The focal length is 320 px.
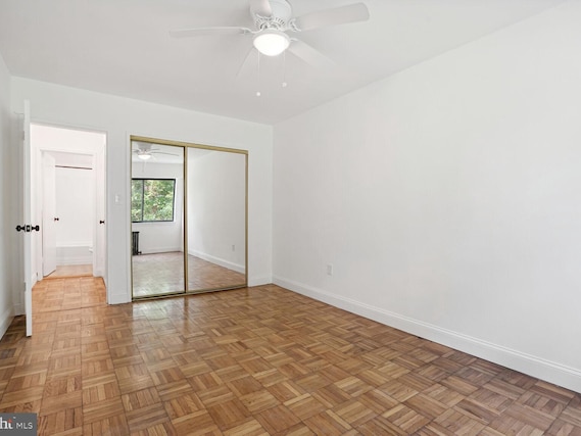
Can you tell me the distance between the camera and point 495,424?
5.35 ft

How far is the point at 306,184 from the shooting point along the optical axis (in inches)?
162

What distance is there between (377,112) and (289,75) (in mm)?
945

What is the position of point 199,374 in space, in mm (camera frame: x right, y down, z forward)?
(-595, 1025, 2091)

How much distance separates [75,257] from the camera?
612 centimetres

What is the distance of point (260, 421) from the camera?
5.35 ft

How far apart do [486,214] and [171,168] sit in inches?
137

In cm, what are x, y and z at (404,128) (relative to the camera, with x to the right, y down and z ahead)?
(106, -83, 292)

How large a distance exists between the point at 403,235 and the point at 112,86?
3285mm

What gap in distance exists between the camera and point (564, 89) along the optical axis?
1.98m

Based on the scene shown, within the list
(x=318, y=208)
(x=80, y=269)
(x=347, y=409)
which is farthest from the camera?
(x=80, y=269)

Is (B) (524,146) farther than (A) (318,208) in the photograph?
No

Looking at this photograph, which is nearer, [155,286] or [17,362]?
[17,362]

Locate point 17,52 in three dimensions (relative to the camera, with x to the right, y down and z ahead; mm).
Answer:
(-2225, -1351, 2615)

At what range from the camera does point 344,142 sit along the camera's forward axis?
355 cm

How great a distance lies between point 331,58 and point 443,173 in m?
1.34

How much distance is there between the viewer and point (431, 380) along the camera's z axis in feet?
6.74

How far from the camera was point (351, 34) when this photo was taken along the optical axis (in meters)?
2.28

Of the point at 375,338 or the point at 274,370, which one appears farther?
the point at 375,338

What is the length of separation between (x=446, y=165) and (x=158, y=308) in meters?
3.21

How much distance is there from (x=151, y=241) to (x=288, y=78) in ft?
8.37

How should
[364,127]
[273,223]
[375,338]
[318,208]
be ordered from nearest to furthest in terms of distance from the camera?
[375,338], [364,127], [318,208], [273,223]

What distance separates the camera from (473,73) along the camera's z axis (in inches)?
95.2
